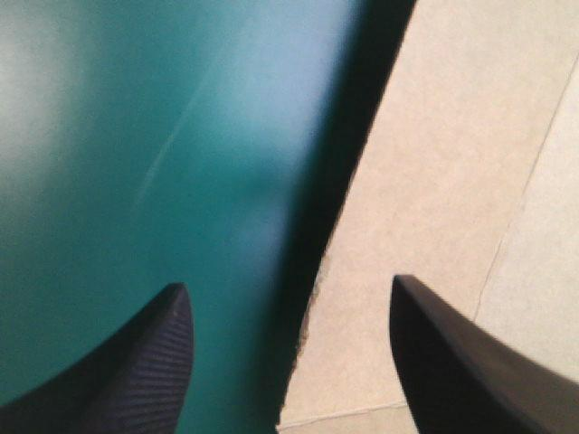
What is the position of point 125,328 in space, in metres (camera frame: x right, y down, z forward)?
(-0.033, 0.028, 0.093)

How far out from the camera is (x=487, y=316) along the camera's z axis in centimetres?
22.9

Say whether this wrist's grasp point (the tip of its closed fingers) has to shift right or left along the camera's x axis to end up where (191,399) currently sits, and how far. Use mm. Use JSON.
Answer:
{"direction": "left", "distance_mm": 42}

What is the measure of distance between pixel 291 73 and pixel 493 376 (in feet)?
0.431

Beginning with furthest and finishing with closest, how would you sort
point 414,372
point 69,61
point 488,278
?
point 488,278
point 69,61
point 414,372

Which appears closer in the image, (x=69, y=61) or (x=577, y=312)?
(x=69, y=61)

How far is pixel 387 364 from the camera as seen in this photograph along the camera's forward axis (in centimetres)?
19.7

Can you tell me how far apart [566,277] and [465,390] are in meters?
0.198

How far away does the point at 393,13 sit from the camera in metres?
0.177

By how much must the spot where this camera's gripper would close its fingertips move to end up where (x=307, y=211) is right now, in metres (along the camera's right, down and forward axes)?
(0.007, -0.025, 0.068)

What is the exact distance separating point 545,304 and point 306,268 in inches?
5.33

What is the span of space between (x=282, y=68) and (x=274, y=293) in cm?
9.4

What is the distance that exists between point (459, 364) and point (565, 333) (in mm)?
210

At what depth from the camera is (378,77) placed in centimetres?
18.3

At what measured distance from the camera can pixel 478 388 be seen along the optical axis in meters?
0.070

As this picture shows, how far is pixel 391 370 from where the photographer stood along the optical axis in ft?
0.653

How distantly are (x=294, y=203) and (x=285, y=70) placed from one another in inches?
2.12

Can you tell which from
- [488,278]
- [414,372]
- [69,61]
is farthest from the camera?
[488,278]

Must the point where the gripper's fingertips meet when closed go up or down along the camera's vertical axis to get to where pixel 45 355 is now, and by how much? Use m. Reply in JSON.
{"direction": "down", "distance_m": 0.030}

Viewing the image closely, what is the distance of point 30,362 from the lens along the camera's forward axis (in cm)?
17.1

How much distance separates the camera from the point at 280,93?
0.574 feet

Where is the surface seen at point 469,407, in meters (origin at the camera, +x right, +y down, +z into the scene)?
(0.030, 0.034, 0.073)

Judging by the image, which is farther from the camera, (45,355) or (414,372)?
(45,355)

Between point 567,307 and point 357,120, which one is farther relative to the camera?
point 567,307

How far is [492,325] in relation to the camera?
0.231 m

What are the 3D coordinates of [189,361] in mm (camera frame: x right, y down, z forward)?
(-24, 42, 114)

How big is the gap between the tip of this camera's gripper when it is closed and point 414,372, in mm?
34
